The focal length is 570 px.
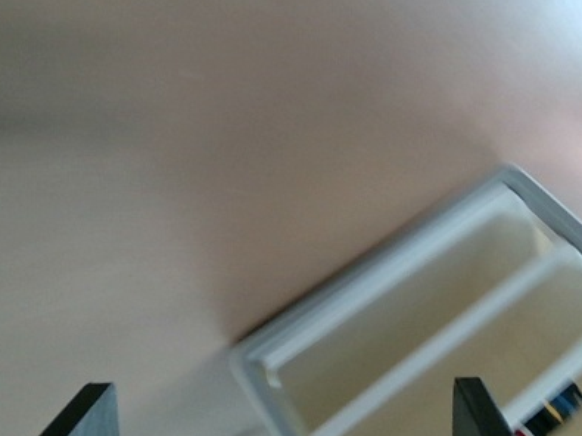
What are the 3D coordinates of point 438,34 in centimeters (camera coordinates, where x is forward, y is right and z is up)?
(28.3, 7.5, 9.4)

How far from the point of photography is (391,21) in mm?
254

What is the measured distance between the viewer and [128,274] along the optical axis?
0.293 m

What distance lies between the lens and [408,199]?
41.9 cm

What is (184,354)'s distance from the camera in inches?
15.81

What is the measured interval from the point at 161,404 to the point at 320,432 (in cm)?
12.6

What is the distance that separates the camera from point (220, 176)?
273 millimetres

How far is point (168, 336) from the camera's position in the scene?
14.48 inches

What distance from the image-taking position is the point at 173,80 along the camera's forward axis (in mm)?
212

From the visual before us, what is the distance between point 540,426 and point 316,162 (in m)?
0.287

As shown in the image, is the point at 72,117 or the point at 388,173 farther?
the point at 388,173

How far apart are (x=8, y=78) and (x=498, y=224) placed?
0.392 meters

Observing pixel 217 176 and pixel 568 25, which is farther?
pixel 568 25

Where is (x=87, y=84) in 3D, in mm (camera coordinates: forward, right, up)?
(193, -68, 45)

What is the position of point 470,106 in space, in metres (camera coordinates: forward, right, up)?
(0.363, 0.118, 0.073)

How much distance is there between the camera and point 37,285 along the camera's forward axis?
0.259 metres

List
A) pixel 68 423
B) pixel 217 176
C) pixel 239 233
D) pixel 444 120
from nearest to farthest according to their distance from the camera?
pixel 68 423, pixel 217 176, pixel 239 233, pixel 444 120

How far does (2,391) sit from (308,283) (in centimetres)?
20.6

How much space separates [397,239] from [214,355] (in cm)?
16.5

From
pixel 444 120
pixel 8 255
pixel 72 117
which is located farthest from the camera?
pixel 444 120

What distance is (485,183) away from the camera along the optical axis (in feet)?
1.531

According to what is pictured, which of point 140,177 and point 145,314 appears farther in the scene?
point 145,314

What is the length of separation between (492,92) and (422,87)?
0.081 meters
